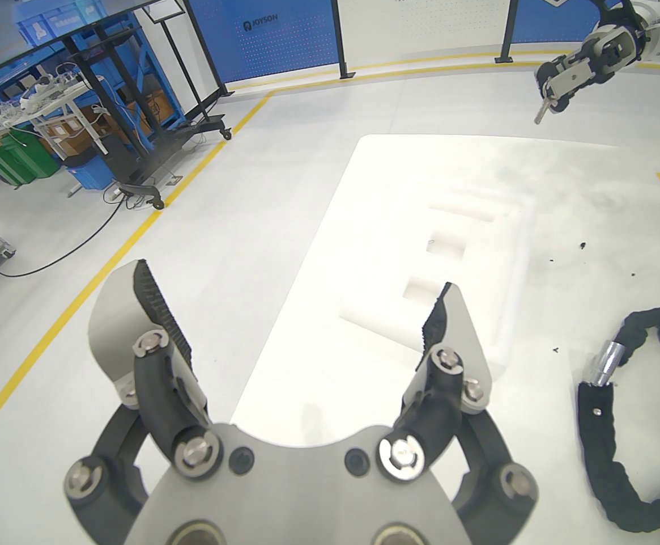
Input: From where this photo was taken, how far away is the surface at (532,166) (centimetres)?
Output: around 55.5 cm
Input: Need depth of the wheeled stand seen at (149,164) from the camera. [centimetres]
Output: around 195.5 cm
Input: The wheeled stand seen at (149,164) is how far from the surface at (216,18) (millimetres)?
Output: around 1966 mm
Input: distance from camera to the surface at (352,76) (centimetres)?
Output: around 279.0 cm
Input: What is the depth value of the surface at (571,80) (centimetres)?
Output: around 29.8 cm
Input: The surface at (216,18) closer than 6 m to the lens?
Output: yep
